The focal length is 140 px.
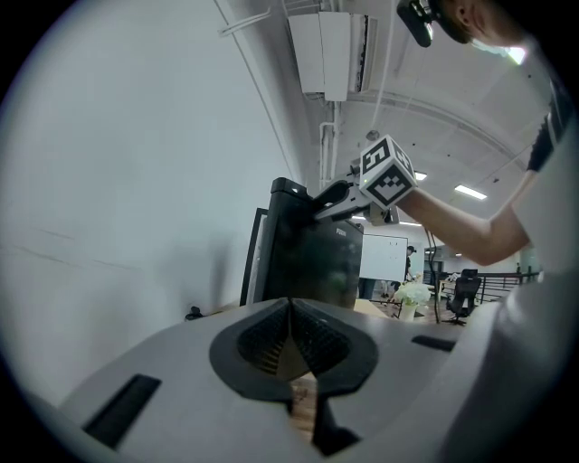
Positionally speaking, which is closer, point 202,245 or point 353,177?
point 353,177

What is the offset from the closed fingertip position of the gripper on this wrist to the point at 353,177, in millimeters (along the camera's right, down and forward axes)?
(115, -159, 132)

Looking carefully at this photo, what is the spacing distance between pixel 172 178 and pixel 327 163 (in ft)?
8.617

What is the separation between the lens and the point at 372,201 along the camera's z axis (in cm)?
18.9

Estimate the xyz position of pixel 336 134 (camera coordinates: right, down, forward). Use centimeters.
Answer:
(69.9, -145.7, 171.8)

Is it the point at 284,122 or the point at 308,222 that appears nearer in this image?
the point at 308,222

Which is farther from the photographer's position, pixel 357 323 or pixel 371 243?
pixel 371 243

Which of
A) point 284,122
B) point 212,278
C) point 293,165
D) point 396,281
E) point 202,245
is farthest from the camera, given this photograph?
point 396,281

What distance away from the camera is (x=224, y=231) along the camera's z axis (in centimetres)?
67.5

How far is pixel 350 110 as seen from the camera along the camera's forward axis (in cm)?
195.0

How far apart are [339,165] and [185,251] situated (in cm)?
411.2

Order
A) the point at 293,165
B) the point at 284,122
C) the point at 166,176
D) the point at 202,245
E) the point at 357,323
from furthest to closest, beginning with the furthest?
the point at 293,165, the point at 284,122, the point at 202,245, the point at 166,176, the point at 357,323

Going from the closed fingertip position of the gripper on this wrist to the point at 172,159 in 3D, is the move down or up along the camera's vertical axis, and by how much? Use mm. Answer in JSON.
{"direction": "up", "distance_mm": 296}

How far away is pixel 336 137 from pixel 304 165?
3.741 feet

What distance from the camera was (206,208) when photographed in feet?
1.762

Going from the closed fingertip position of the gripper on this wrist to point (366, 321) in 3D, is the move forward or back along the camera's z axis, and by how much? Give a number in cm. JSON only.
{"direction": "back", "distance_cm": 4.5}

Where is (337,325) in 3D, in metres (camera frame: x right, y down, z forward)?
(0.027, 0.053, 0.066)

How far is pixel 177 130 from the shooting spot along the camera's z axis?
323mm

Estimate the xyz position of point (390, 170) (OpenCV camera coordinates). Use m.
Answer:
(0.130, -0.080, 0.145)

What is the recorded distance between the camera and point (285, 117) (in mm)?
1380

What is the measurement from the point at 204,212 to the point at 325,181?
9.306 ft

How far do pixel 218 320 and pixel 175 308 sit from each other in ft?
1.869

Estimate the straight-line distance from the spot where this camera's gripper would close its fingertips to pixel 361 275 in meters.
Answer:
3.020

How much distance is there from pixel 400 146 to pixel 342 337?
393.3cm

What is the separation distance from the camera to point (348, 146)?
9.324 feet

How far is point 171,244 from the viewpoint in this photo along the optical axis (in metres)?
0.386

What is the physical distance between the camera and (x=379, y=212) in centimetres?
20.3
